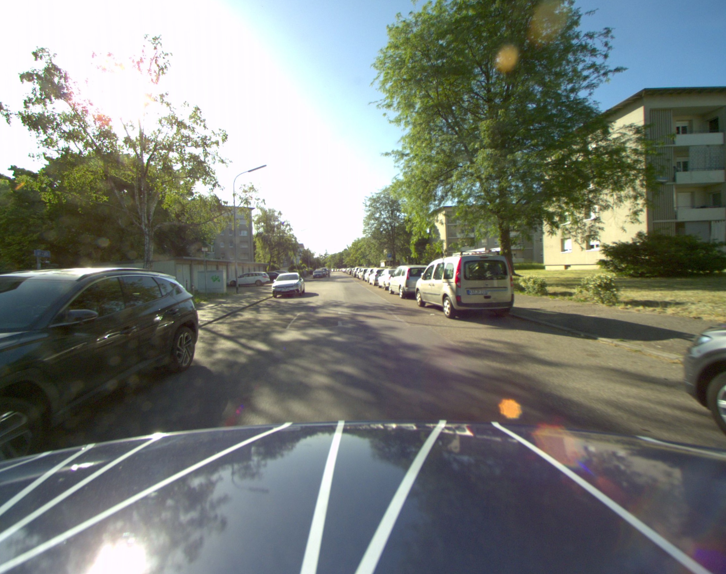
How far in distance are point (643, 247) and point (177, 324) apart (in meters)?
23.0

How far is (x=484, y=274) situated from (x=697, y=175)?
26.9 m

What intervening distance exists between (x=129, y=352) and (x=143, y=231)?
23.4 m

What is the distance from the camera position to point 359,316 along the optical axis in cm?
976

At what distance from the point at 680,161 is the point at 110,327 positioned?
3658 cm

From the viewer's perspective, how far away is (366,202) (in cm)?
5971

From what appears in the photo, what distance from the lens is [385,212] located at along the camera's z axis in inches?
2390

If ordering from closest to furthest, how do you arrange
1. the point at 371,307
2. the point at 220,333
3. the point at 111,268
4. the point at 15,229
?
the point at 220,333 < the point at 371,307 < the point at 111,268 < the point at 15,229

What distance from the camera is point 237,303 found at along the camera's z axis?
48.6 ft

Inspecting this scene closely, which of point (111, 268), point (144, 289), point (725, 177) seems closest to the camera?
point (144, 289)

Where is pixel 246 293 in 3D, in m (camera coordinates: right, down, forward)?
(-8.72, 0.44, 21.54)

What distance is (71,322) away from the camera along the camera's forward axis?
419 centimetres

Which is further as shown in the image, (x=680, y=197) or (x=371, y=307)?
(x=680, y=197)

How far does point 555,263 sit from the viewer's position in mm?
32531

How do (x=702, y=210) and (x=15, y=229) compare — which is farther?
(x=15, y=229)

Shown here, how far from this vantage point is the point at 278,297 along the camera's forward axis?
1864 cm

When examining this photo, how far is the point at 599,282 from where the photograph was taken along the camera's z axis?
9.56 m

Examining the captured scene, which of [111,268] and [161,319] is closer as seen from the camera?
[161,319]

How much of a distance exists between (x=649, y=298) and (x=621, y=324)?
3575mm

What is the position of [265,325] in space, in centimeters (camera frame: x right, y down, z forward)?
(-309, 118, 919)

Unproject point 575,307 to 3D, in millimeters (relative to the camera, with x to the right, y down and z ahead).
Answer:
(6413, 607, 9720)

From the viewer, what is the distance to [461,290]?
8264 mm

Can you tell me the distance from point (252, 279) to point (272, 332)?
24815mm
